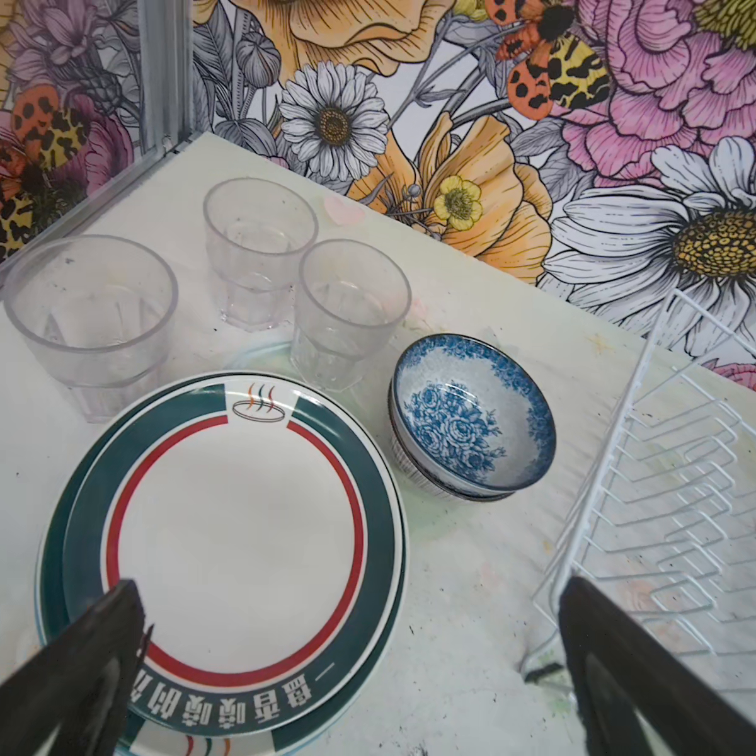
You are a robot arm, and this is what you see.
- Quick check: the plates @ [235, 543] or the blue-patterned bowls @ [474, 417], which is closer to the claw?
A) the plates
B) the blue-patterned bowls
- A) the plates
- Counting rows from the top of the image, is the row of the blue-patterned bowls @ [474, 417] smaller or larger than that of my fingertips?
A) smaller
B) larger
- A) smaller
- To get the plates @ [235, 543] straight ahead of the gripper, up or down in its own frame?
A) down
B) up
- A) down
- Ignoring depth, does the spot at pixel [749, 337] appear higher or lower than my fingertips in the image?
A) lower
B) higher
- B) higher
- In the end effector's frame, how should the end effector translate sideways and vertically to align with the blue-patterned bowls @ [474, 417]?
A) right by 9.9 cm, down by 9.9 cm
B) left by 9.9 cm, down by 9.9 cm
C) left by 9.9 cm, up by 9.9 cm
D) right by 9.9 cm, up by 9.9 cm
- A) right by 9.9 cm, down by 9.9 cm
